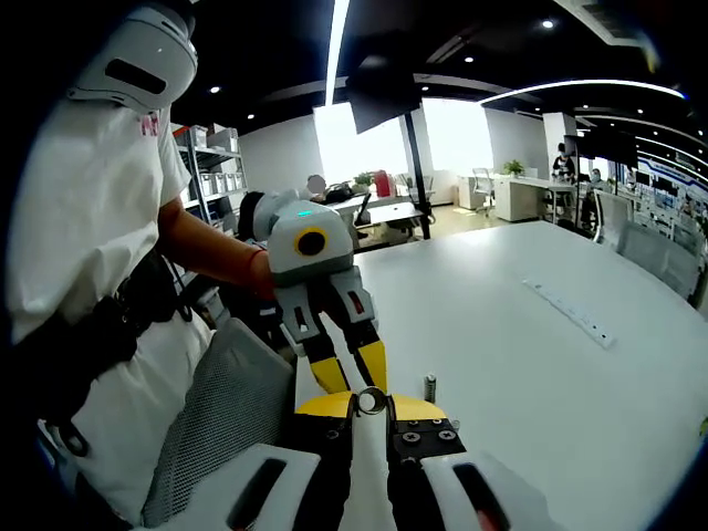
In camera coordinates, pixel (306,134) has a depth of 361.2 cm.
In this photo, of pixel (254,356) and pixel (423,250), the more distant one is pixel (423,250).
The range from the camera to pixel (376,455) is 24.1 cm.
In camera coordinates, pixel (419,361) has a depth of 37.8 cm.
